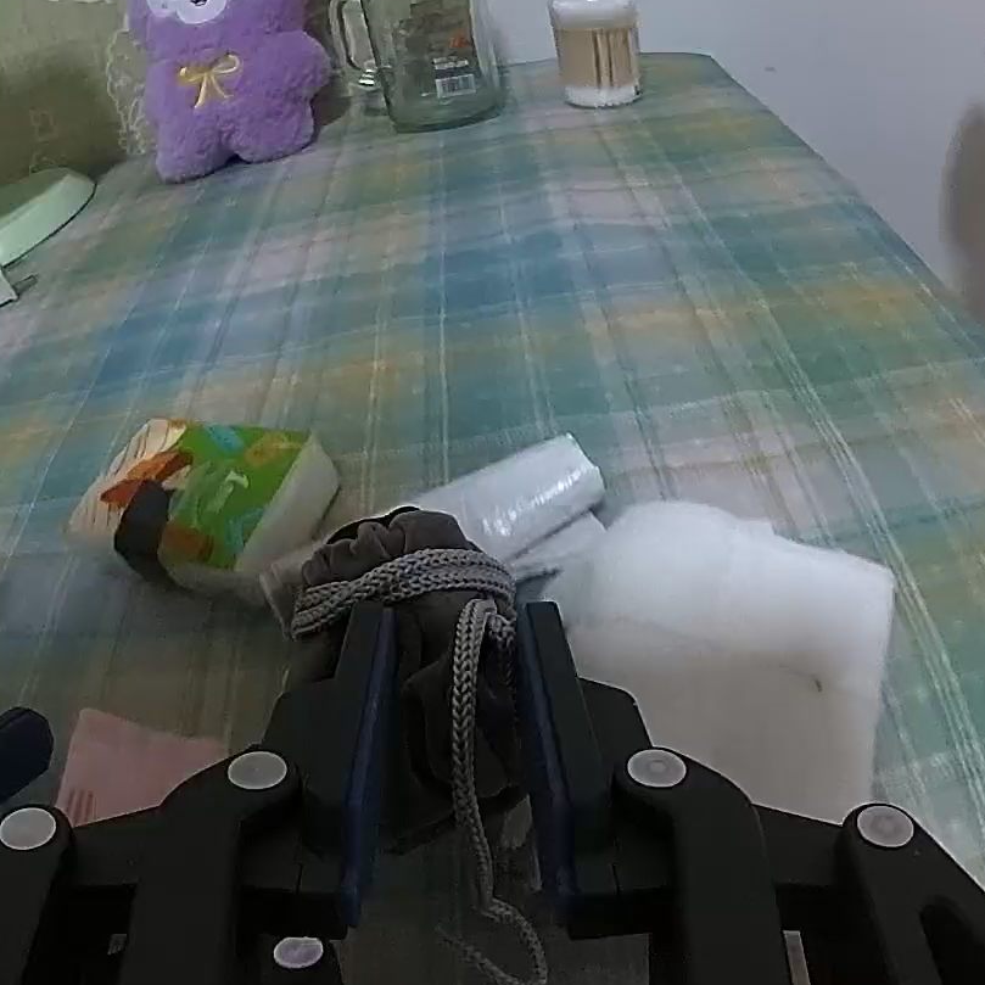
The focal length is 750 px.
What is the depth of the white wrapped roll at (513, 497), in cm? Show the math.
Actual size: about 2.6 cm
Edges: (497, 461), (535, 547)
Apparent size = sqrt((535 - 497)^2 + (547 - 461)^2) = 94 px
Depth = focal length * actual size / apparent size = 750 * 2.6 / 94 = 20.7 cm
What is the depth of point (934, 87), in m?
0.527
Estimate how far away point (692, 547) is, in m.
0.157
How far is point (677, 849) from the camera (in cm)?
6.4
